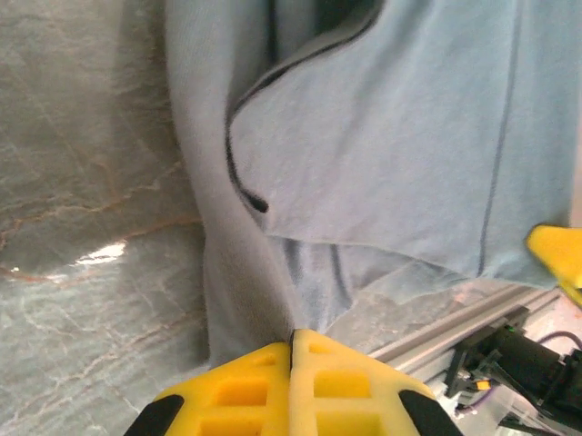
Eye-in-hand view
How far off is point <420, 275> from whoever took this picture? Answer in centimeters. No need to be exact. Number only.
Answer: 24
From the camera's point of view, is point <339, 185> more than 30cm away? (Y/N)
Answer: N
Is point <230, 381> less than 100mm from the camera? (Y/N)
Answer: Y
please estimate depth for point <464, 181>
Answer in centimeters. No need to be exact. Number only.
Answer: 22
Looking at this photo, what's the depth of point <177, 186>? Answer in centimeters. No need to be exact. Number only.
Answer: 12
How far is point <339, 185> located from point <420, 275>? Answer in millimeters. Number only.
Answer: 114
